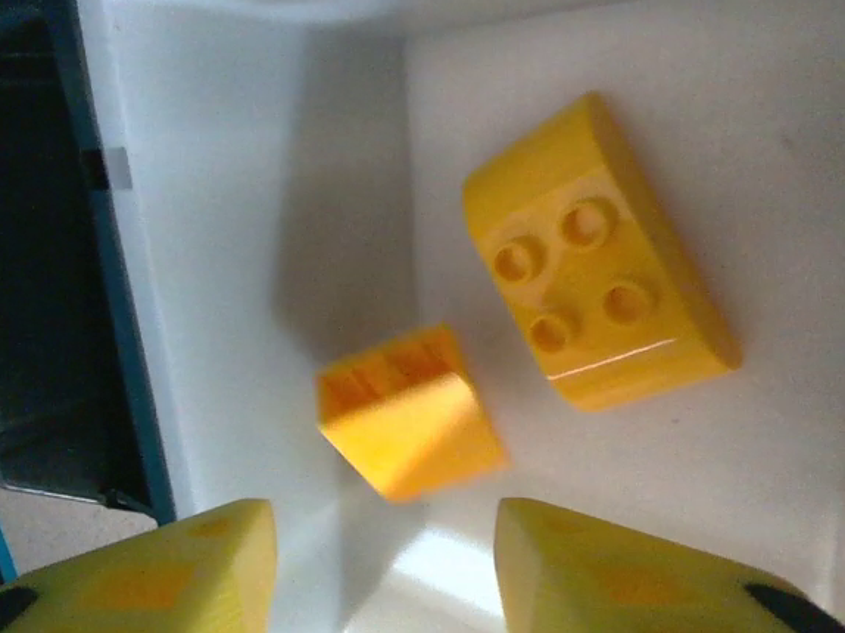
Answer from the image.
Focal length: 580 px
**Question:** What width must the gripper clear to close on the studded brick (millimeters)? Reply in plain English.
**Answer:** I'd say 36 millimetres.

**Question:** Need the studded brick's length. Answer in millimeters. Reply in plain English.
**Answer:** Around 57 millimetres, longest side.

